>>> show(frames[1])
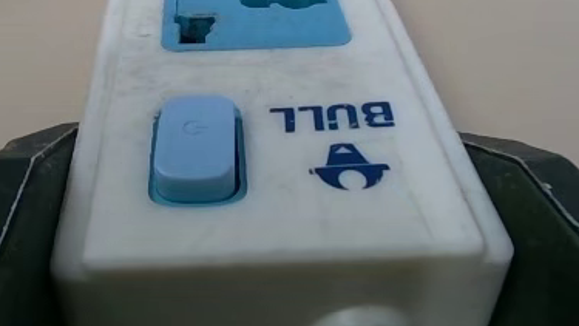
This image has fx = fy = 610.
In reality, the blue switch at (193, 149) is 1.2 centimeters wide.
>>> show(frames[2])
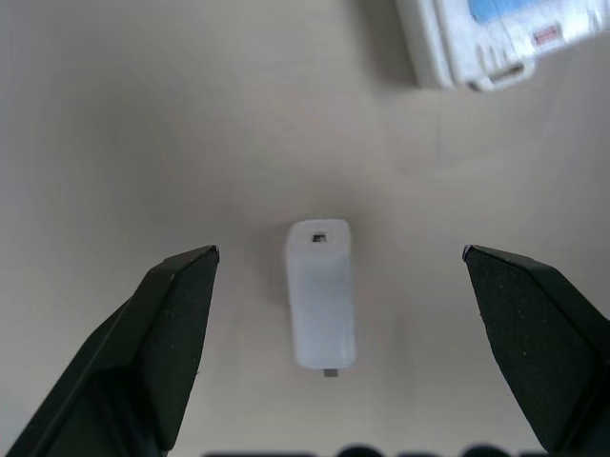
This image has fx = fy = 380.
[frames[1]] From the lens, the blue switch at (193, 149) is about 7.7 centimeters away.
